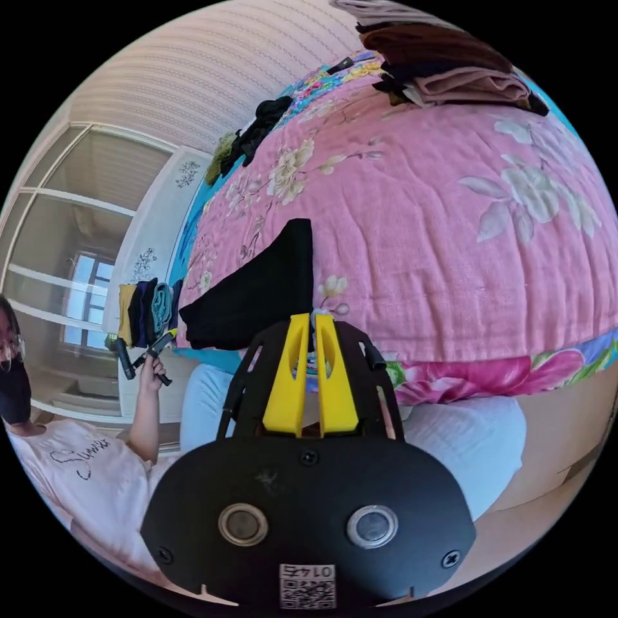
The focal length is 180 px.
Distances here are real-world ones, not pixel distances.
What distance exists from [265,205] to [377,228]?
1.127ft

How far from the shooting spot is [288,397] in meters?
0.068

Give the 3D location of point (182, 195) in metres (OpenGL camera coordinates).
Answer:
(-1.199, 1.113, -1.201)

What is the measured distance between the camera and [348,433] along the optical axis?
0.188ft

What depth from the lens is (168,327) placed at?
0.767 meters

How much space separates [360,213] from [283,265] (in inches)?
5.75

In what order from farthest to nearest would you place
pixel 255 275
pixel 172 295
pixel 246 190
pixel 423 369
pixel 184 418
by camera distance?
pixel 172 295
pixel 246 190
pixel 184 418
pixel 255 275
pixel 423 369

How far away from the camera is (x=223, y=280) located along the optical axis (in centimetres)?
43.1

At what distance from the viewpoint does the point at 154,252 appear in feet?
3.471

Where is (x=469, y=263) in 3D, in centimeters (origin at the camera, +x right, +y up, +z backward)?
(15.1, 5.0, -12.9)

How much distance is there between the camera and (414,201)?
0.559 feet

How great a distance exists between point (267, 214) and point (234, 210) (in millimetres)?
275

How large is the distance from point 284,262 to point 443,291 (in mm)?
232

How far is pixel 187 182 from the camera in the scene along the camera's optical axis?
47.88 inches

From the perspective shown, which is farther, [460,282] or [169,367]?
[169,367]

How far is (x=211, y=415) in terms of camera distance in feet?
1.332

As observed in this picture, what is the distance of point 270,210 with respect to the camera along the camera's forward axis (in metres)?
0.382

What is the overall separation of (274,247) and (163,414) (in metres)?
1.826

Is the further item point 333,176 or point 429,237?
point 333,176

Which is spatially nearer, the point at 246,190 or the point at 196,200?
the point at 246,190

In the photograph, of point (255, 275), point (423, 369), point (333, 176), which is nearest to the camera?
point (423, 369)

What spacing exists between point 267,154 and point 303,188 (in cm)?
39.2

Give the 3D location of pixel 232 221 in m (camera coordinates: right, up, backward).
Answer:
(-0.273, 0.323, -0.538)
